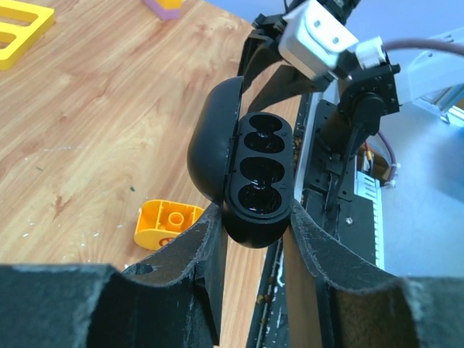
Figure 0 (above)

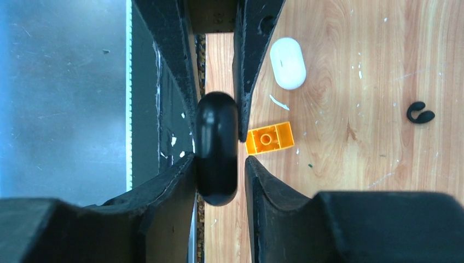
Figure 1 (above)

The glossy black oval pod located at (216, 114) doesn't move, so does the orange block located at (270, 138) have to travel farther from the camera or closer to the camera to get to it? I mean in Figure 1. closer
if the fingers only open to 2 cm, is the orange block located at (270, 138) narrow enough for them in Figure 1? no
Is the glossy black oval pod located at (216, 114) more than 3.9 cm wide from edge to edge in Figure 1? no
